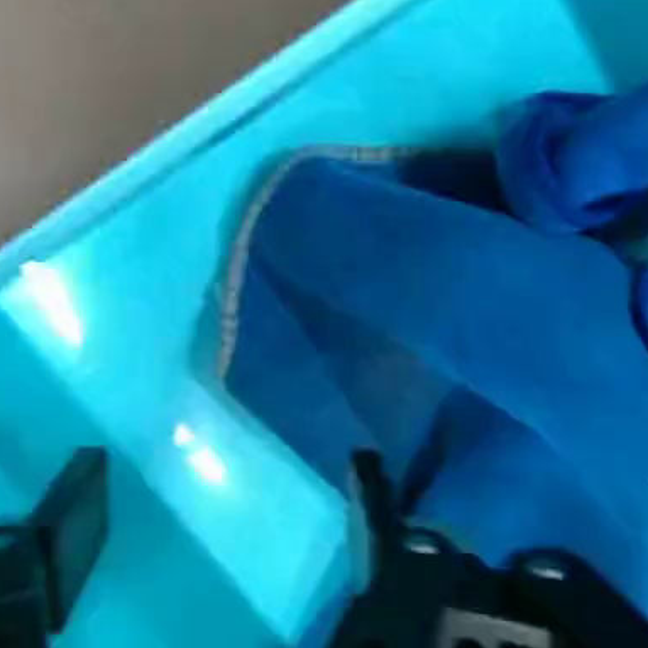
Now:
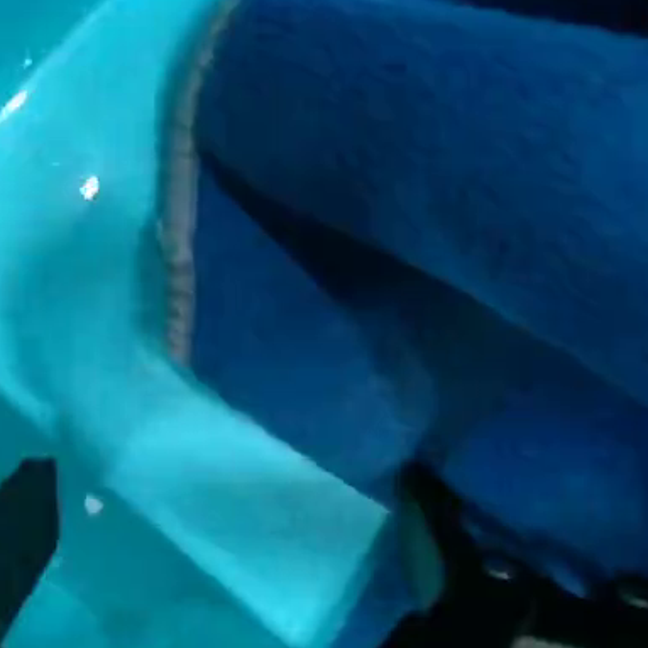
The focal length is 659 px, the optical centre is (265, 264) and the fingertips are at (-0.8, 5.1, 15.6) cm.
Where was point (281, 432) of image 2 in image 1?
[279, 429]
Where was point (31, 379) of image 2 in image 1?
[102, 389]
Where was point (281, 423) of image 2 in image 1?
[280, 423]
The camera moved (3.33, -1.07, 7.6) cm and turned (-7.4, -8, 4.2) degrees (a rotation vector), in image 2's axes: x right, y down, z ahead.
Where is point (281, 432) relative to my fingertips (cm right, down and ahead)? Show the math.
Match in image 1: (279, 429)
Lens distortion: small
Corrected for the turn = (279, 429) rotated by (7.4, 8, -4.2) degrees = (379, 338)
Shift in x = 379 - 281 = 98 px
Pixels from centre = 379 - 265 = 114 px
Depth = (focal length * move right - pixels from centre * move ahead) / shift = (659 * 3.33 - 114 * 7.6) / 98 = (2194.47 - 866.4) / 98 = 1328.07 / 98 = 13.6 cm
Right of the camera = (x - centre x) * depth / focal length = (281 - 265) * 13.6 / 659 = 0.3 cm
Down from the camera = (y - centre y) * depth / focal length = (432 - 264) * 13.6 / 659 = 3.5 cm
Offset = (right, down, depth) - fingertips = (0.3, 3.5, 13.6) - (-0.8, 5.1, 15.6) = (1.1, -1.6, -2.0) cm
Would closing now pinch that exact spot? no
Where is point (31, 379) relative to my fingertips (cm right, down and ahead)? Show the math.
Match in image 1: (102, 389)
Lens distortion: small
Corrected for the turn = (102, 389) rotated by (7.4, 8, -4.2) degrees = (205, 308)
Shift in x = 205 - 31 = 174 px
Pixels from centre = 205 - 265 = -60 px
Depth = (focal length * move right - pixels from centre * move ahead) / shift = (659 * 3.33 - (-60) * 7.6) / 174 = (2194.47 - (-456)) / 174 = 2650.47 / 174 = 15.2 cm
Right of the camera = (x - centre x) * depth / focal length = (31 - 265) * 15.2 / 659 = -5.4 cm
Down from the camera = (y - centre y) * depth / focal length = (379 - 264) * 15.2 / 659 = 2.7 cm
Offset = (right, down, depth) - fingertips = (-5.4, 2.7, 15.2) - (-0.8, 5.1, 15.6) = (-4.6, -2.4, -0.4) cm
Would closing now pinch that exact spot? no
